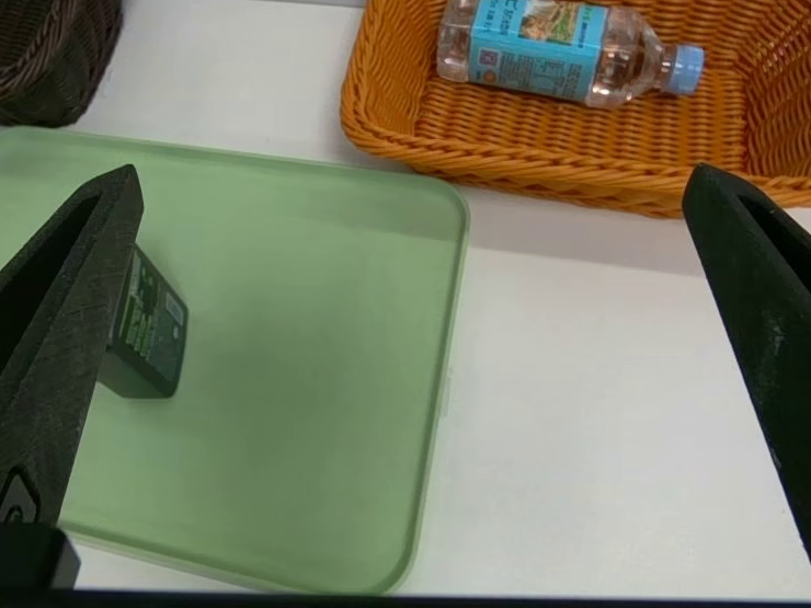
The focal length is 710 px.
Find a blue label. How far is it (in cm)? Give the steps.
Pixel: (535, 34)
Endpoints: (471, 33), (598, 55)
Size in pixels = sqrt((598 - 471)^2 + (55 - 33)^2) = 129 px
Physical size ≈ 8.4 cm
Distance from the camera = focal length * physical size / size in pixels = 710 * 8.4 / 129 = 46.2 cm
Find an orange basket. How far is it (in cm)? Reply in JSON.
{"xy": [750, 1], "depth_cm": 48.1}
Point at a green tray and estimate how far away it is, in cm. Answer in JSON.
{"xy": [248, 480], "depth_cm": 41.4}
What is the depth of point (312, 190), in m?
0.509
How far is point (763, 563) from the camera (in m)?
0.364
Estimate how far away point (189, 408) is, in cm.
44.0
